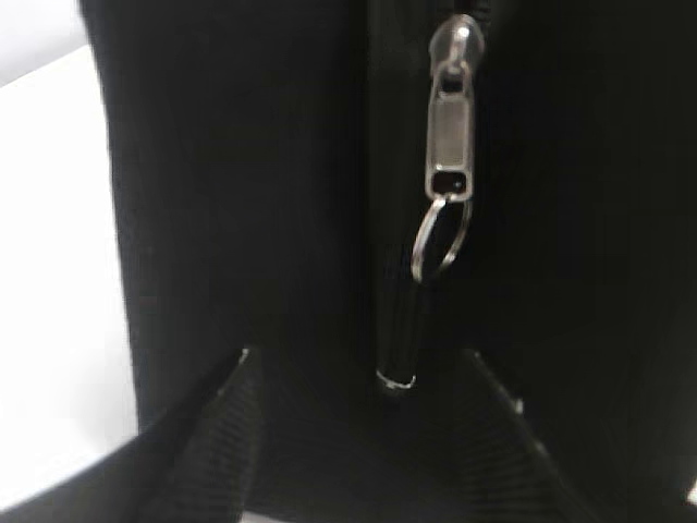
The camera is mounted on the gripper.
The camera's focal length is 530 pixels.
(1) Pick the farther one: the surface at 270,427 or the surface at 539,502.
Solution: the surface at 270,427
(2) Pick the farther one: the surface at 234,390 or the surface at 173,494.
Solution: the surface at 234,390
(3) Pick the farther one: the surface at 542,483 or the surface at 272,422.
Solution: the surface at 272,422
(4) Can you tell how far the surface at 132,497 is from the camera in metres?
Solution: 0.066 m
(5) How far is the surface at 272,422 from the surface at 173,494 in metres?
Solution: 0.086 m
